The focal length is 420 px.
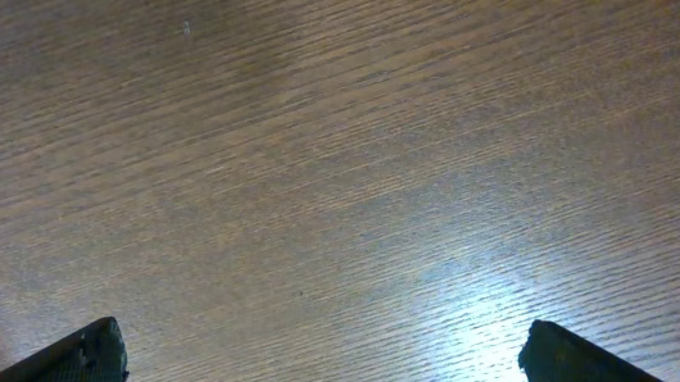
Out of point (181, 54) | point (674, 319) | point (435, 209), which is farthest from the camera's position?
point (674, 319)

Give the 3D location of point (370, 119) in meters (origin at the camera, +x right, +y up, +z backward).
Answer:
(0.013, 0.031, -0.181)

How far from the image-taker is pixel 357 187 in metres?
0.187

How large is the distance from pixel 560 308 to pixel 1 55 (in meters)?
0.276

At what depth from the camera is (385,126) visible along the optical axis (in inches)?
7.17

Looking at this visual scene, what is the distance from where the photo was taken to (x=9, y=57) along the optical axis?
166 millimetres

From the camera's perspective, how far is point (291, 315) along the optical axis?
0.651ft

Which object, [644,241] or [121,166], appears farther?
[644,241]

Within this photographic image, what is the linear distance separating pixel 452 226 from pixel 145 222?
140 mm

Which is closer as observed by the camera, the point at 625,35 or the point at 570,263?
the point at 625,35

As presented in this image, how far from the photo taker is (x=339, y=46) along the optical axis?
0.570ft

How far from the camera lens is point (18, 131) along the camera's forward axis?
0.172 m

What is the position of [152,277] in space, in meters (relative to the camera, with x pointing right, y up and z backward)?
(-0.087, -0.040, -0.190)

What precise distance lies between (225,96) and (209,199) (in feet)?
0.150

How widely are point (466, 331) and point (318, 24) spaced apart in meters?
0.158

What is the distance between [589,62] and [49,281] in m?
0.262

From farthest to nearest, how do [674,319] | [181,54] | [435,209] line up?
[674,319] → [435,209] → [181,54]

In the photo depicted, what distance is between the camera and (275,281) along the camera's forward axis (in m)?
0.194

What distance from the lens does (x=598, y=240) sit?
200 mm

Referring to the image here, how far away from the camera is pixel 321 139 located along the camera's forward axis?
182 mm

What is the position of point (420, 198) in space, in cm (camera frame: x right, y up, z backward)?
(3.6, -0.3, -19.0)

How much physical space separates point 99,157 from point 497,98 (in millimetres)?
175
